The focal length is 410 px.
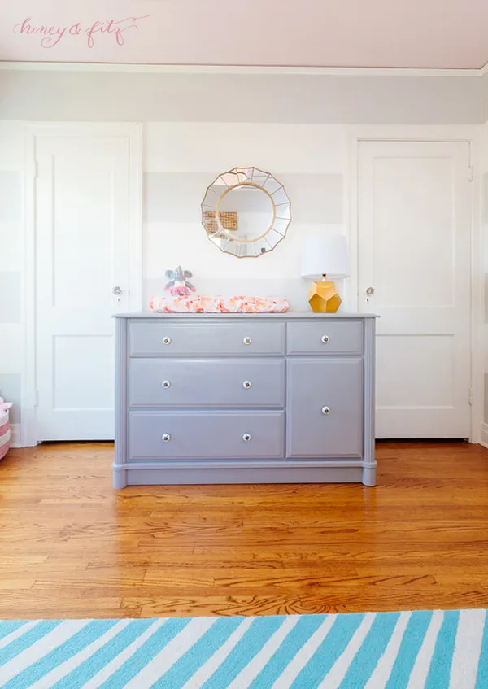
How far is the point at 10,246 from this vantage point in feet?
9.28

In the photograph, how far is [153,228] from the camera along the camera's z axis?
2.85m

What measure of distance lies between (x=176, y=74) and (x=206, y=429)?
2411 millimetres

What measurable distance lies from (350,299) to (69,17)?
243 cm

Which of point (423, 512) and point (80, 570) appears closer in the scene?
point (80, 570)

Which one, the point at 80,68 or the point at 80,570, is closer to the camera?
the point at 80,570

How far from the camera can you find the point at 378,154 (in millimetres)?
2895

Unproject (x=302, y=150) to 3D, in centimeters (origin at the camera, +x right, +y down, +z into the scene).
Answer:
(41, -136, 287)

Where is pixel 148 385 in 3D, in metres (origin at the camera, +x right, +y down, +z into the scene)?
(-0.50, 0.21, 2.14)

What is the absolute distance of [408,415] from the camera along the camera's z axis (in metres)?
2.98

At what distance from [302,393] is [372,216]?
151 centimetres

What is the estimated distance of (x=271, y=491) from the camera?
2098 millimetres

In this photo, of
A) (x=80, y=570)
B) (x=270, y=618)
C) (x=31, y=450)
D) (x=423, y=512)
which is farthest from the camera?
(x=31, y=450)

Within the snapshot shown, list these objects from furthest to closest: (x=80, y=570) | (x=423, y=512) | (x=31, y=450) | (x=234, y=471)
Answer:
(x=31, y=450), (x=234, y=471), (x=423, y=512), (x=80, y=570)

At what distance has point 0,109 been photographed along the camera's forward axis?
2.80m

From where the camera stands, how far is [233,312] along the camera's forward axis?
2.20 m

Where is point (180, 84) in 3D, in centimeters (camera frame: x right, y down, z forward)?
(-44, -179, 282)

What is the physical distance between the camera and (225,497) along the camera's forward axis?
203 cm

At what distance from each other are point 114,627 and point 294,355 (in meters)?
1.42

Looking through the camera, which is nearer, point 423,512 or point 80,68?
point 423,512

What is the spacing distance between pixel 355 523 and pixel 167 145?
261cm

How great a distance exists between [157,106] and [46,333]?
1.75 m

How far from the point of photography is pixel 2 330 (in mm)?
2844
